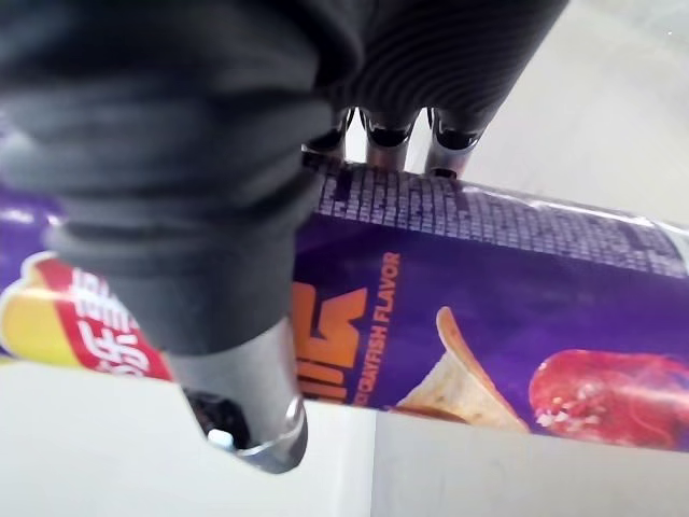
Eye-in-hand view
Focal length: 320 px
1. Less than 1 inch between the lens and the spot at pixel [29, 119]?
Nope.
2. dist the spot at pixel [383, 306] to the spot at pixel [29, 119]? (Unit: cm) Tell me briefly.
Going straight from the spot at pixel [383, 306] to the spot at pixel [29, 119] covers 7.3 centimetres.
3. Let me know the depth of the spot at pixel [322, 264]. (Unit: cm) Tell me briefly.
Seen from the camera, the spot at pixel [322, 264] lies at a depth of 8.2 centimetres.
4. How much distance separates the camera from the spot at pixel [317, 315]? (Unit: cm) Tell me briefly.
From the viewpoint of this photo, the spot at pixel [317, 315] is 8.4 centimetres away.
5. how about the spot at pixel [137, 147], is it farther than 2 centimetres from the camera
Yep.
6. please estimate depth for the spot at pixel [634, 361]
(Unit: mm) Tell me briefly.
Looking through the camera, the spot at pixel [634, 361] is about 86 millimetres away.
